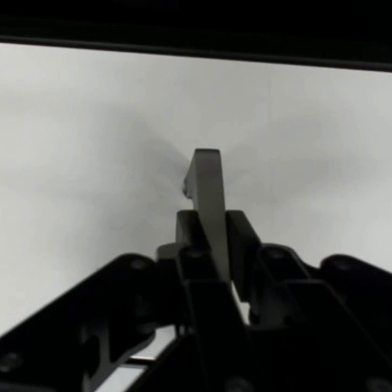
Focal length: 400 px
Q1. If you measured from the camera, would the spot at pixel (369, 144) or the handle at (208, 168) be closer? Answer in a sentence.
A1. The handle at (208, 168) is closest.

Q2. how far past the spot at pixel (304, 274) is the spot at pixel (196, 104), depth-wise
Give it in millimetres. Tell me briefly.
A2. Something like 99 millimeters.

Q3. From where the camera stands, is the spot at pixel (272, 275) or the spot at pixel (90, 208) closer? Answer in a sentence.
A3. The spot at pixel (272, 275) sits closer.

